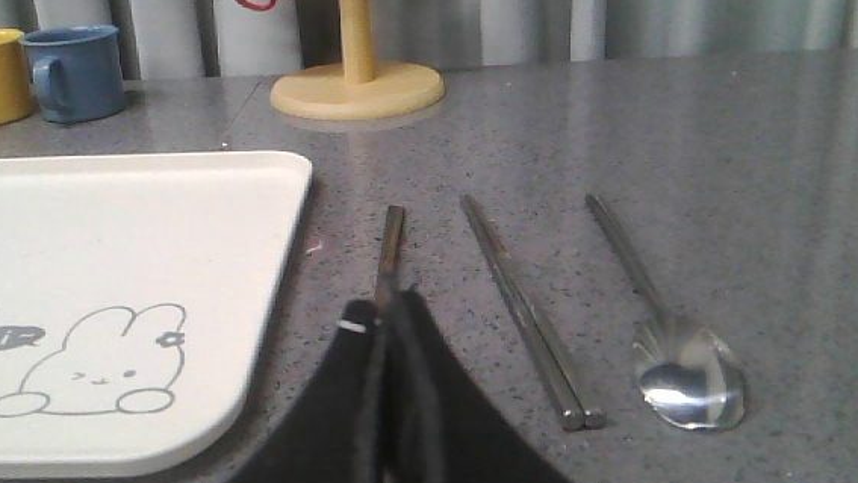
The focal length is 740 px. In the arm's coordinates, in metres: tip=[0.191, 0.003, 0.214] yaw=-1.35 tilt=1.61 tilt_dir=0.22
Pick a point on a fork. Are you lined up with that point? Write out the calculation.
Fork: pixel (389, 243)
Spot straight below the gripper: below the image
Gap right in the image ≈ -0.004 m
Gap up in the image ≈ 0.242 m
Image right, in the arm's axes = (cos(yaw), sin(yaw)) = (cos(-1.35), sin(-1.35)) = (0.219, -0.976)
Image up, in the arm's axes = (-sin(yaw), cos(yaw)) = (0.976, 0.219)
Move = gap right × image right + gap up × image up = -0.004 × (0.219, -0.976) + 0.242 × (0.976, 0.219) = (0.235, 0.057) m
Goal = tip + move = (0.191, 0.003) + (0.235, 0.057) = (0.426, 0.060) m
Length of the move = √(0.235² + 0.057²) = 0.242 m
Lined up (within 0.02 m)? 0.242 ≥ 0.02, so no
